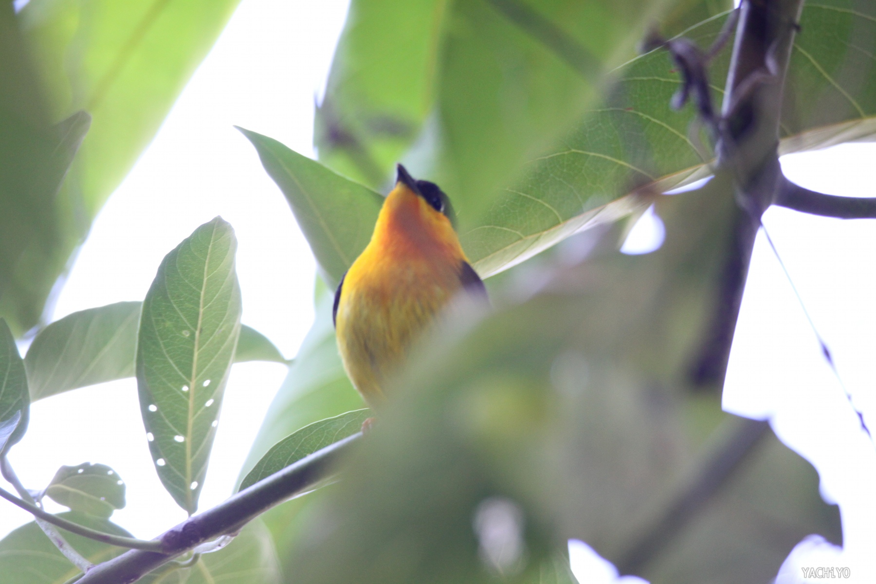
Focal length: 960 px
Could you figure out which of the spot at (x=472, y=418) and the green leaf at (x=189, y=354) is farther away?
The green leaf at (x=189, y=354)
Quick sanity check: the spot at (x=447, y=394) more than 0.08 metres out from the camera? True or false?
True
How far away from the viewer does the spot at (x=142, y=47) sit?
0.234 metres
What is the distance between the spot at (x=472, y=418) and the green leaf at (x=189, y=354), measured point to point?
0.161 metres
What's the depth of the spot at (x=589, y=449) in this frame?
0.137 metres
